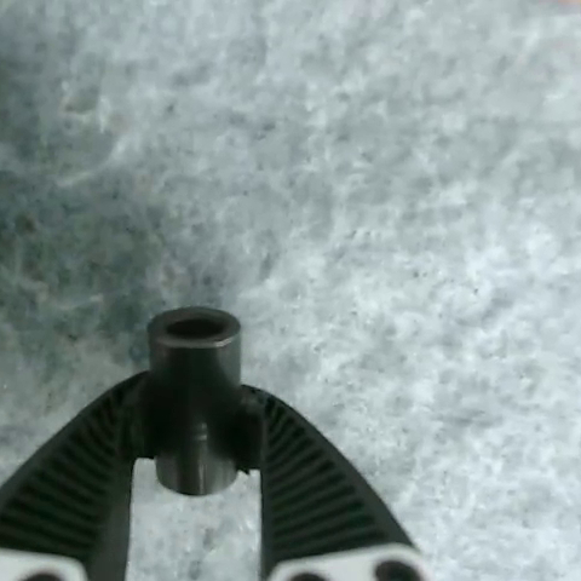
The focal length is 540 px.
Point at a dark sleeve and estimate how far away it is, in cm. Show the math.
Position in the image: (194, 358)
Opposite edges: (180, 309), (216, 491)
Apparent size = √((216 − 180)² + (491 − 309)²) = 186 px
Actual size ≈ 3.9 cm
Distance = focal length × actual size ÷ apparent size = 540 × 3.9 ÷ 186 = 11.3 cm
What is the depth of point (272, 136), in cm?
13.4
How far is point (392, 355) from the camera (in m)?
0.138
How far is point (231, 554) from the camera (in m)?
0.149
